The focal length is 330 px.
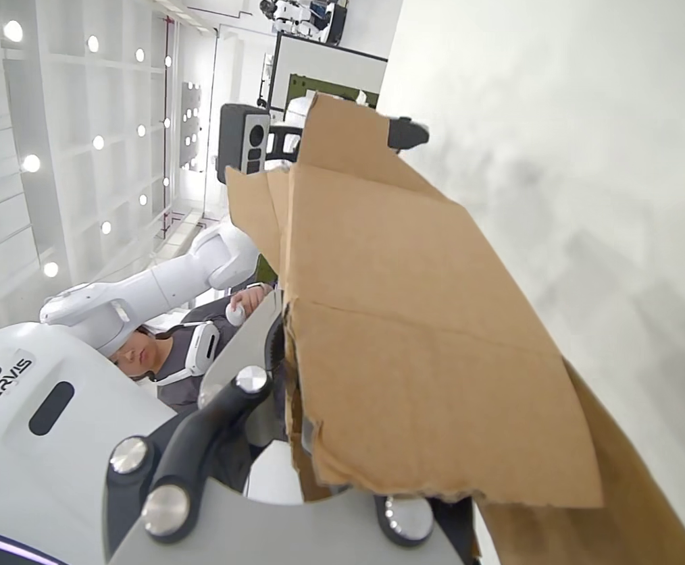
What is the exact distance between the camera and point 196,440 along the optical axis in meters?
0.069

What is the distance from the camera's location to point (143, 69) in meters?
5.328

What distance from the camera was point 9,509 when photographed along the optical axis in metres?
0.244

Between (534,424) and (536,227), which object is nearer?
(534,424)

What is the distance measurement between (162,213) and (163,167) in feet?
3.226

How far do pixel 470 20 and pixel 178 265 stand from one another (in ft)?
1.763

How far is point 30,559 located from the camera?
0.258 metres

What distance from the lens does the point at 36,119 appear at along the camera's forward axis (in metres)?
3.645

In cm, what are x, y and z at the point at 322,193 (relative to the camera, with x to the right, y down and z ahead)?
(-0.8, -3.3, 11.9)

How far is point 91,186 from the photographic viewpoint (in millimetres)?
4668

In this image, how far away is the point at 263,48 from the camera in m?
5.241

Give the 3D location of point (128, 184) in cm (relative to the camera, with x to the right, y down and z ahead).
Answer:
(-401.0, -185.4, 553.2)

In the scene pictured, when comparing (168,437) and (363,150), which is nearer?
(168,437)

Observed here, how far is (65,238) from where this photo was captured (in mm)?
4134

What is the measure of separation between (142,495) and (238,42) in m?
7.004

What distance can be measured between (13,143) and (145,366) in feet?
17.077

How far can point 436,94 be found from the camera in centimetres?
39.6

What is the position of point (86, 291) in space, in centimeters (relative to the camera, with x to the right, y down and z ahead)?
(-44.1, 1.5, 49.7)

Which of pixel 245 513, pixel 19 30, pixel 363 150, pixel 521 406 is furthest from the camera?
pixel 19 30

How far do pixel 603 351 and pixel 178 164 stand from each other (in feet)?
24.817

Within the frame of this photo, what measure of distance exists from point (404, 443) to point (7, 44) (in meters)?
6.096

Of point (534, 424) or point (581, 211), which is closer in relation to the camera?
point (534, 424)

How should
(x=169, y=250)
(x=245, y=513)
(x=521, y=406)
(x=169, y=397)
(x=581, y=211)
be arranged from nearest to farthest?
(x=245, y=513), (x=521, y=406), (x=581, y=211), (x=169, y=397), (x=169, y=250)
